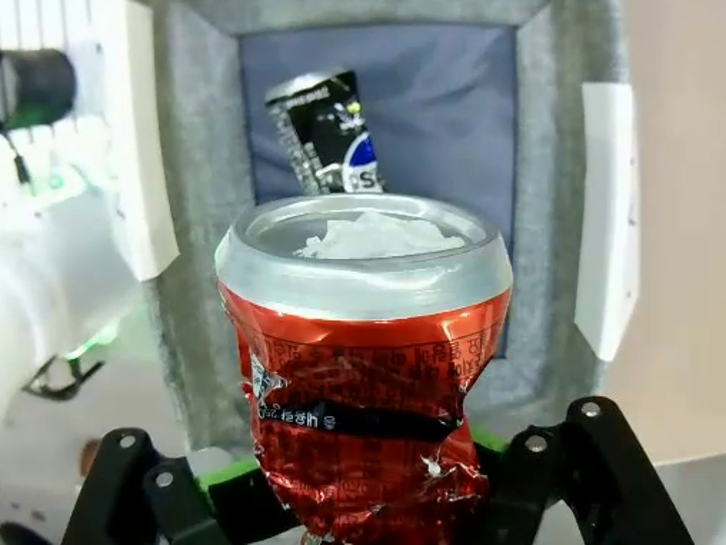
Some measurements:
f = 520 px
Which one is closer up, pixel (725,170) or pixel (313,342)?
Pixel (313,342).
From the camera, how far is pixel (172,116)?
Pixel (172,116) sits about 25 cm away.
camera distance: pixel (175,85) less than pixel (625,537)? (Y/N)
N
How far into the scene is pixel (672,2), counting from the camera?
I'd estimate 26 cm.
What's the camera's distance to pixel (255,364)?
10 cm or so.
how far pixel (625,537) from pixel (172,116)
Best guess: 26 cm.
